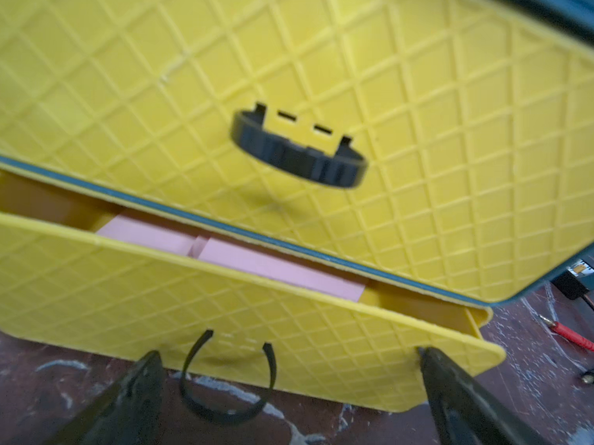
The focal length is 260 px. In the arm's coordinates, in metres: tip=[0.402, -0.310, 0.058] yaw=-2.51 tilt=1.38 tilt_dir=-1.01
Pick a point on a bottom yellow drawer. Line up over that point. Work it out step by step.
Bottom yellow drawer: pixel (121, 294)
Spot straight below the gripper: (281, 373)
Offset right in the picture ≈ -0.061 m
Offset up in the picture ≈ 0.008 m
Picture right, in the arm's axes = (cos(yaw), sin(yaw)) = (cos(-2.51), sin(-2.51)) = (-0.807, -0.590)
Picture up, in the arm's axes = (-sin(yaw), cos(yaw)) = (0.590, -0.807)
Move = offset right * picture right + offset up * picture up = -0.061 * (-0.807, -0.590) + 0.008 * (0.590, -0.807) = (0.054, 0.030) m
Target = tip + move = (0.402, -0.310) + (0.054, 0.030) = (0.456, -0.280) m
Distance to move = sqrt(0.054^2 + 0.030^2) = 0.062 m
Lined up before moving (within 0.02 m)? 0.062 >= 0.02, so no
